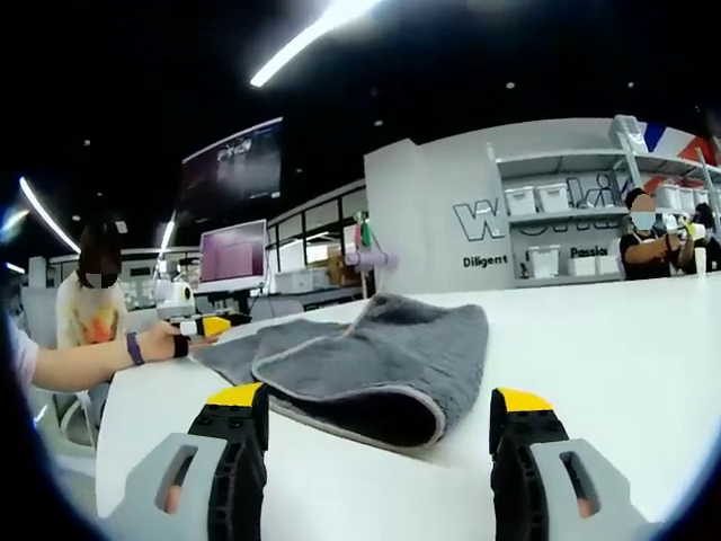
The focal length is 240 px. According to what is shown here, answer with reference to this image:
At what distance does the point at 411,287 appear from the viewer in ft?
9.471

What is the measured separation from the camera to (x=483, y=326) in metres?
0.330

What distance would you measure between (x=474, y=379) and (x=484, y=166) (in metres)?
2.941

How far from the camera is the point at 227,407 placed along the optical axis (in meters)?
0.077

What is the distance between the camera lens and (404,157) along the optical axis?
2.779 metres

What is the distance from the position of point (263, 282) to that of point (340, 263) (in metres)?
2.267

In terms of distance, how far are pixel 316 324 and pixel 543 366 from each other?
1.573ft

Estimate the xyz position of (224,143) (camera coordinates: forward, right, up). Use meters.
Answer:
(0.747, -0.645, 0.599)

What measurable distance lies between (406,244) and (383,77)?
1.948m

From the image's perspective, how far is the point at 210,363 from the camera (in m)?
0.298

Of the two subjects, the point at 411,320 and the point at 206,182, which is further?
the point at 206,182

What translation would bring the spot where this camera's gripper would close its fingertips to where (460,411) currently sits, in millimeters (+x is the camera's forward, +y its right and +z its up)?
(6, 45, -29)

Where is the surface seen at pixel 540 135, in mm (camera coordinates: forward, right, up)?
(1937, 1979, 1763)

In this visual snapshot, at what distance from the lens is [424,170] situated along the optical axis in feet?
9.109

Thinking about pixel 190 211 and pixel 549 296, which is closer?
pixel 549 296

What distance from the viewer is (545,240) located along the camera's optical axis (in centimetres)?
209.5

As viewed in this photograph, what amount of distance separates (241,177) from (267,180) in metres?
0.131

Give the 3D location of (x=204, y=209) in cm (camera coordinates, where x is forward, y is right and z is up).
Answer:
(77.5, -70.8, 30.8)

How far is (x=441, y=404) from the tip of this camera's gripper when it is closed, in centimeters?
3.2

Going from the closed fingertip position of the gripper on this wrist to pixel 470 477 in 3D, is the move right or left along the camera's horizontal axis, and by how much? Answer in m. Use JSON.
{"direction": "right", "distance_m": 0.042}

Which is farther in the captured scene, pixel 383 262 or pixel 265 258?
pixel 383 262

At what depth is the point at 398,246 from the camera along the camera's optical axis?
2908mm

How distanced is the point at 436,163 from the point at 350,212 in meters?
1.845

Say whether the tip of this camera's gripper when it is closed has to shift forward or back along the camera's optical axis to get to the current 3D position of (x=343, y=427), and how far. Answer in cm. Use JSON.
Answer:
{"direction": "forward", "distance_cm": 2.7}

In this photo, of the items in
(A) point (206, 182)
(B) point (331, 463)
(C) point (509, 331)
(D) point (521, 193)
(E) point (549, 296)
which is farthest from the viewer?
(D) point (521, 193)

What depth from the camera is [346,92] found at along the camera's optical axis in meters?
1.854

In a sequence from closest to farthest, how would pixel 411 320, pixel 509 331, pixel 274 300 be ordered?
pixel 509 331 → pixel 411 320 → pixel 274 300
